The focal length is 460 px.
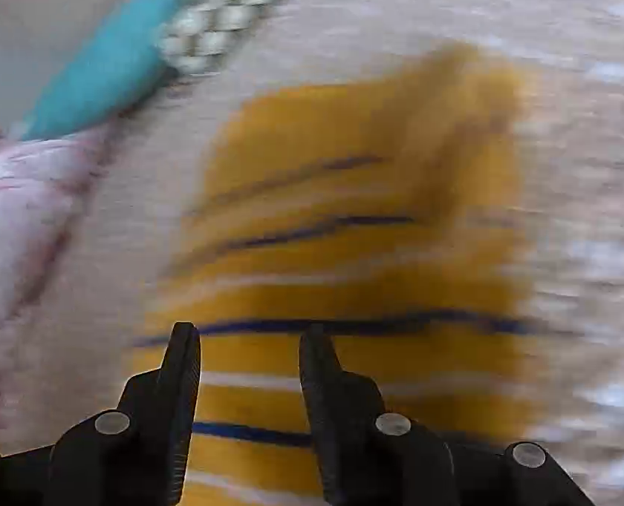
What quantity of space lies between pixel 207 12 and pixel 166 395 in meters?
0.66

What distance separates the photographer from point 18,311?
0.67 meters

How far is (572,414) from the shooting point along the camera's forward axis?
12.2 centimetres

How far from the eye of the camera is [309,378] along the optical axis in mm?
98

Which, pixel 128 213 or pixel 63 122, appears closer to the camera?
pixel 128 213

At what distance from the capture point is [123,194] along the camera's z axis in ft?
1.96

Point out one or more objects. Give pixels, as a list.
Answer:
- striped towel (356, 270)

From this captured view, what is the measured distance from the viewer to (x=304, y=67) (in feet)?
1.33

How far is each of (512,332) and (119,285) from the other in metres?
0.39

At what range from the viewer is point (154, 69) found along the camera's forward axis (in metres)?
0.75

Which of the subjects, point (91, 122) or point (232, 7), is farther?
point (91, 122)

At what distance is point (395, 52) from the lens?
1.018 feet

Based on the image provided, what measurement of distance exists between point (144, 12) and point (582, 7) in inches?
27.08

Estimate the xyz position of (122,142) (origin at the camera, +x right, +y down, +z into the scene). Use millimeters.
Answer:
(-400, -235, 891)

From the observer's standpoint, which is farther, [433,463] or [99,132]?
[99,132]

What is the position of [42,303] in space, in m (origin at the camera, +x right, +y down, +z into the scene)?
(-0.442, 0.093, 0.662)

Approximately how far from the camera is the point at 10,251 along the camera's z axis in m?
0.64

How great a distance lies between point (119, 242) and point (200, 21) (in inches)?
14.04
